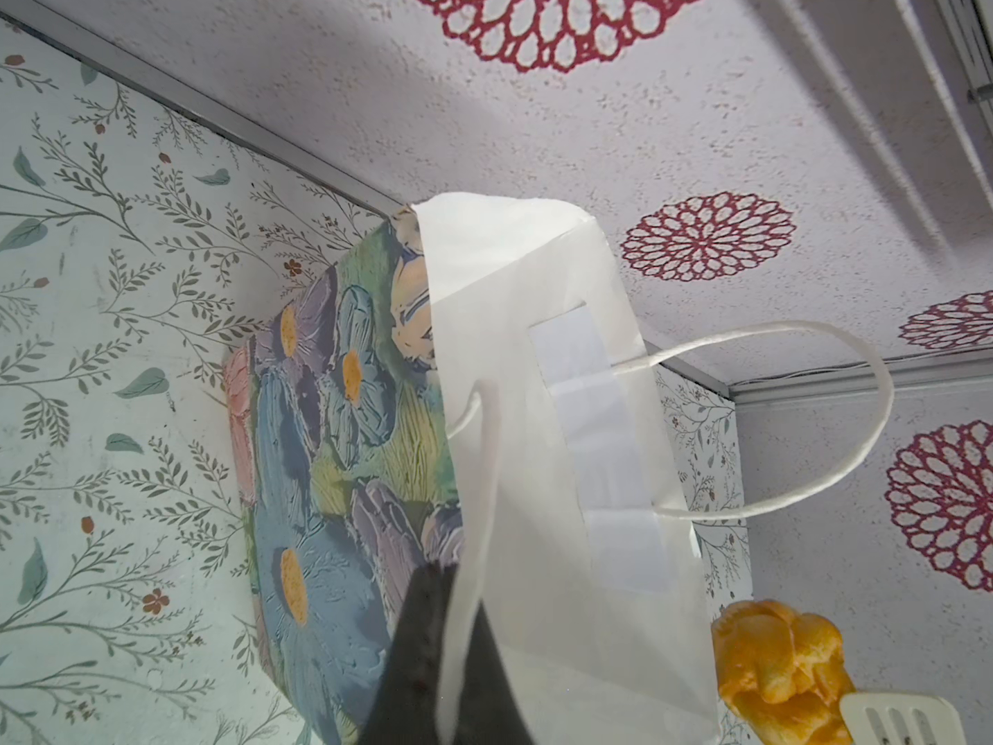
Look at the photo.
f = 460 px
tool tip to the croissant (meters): 0.372
